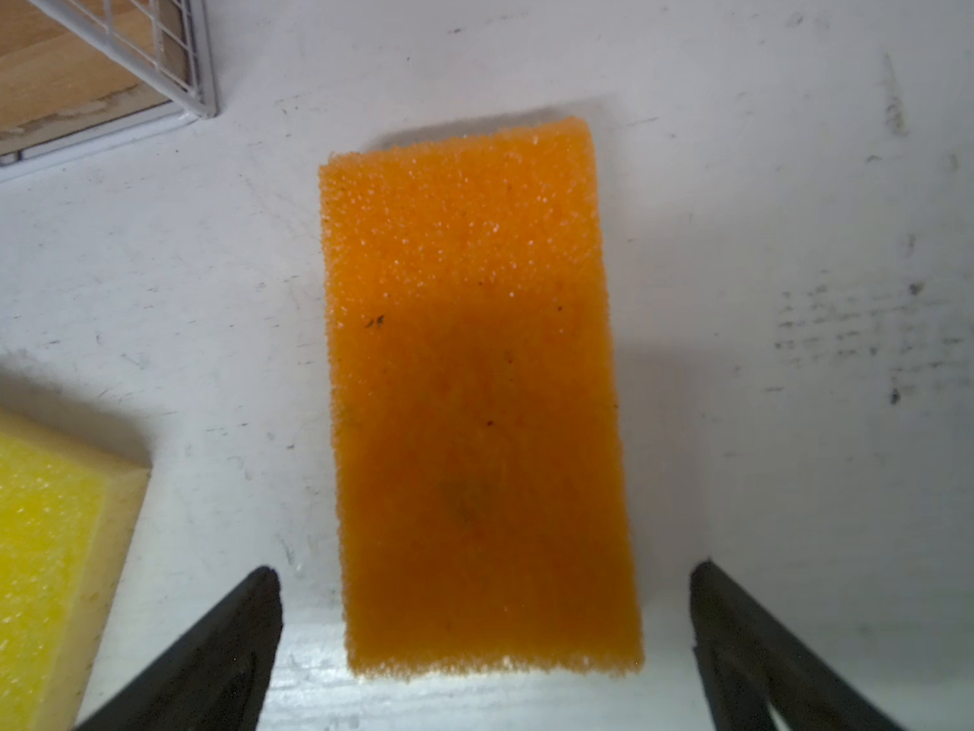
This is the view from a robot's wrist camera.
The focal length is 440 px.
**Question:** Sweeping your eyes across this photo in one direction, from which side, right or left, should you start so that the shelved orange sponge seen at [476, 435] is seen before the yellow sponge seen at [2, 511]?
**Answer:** right

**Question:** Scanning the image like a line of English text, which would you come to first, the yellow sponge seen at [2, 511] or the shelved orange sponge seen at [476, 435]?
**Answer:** the yellow sponge

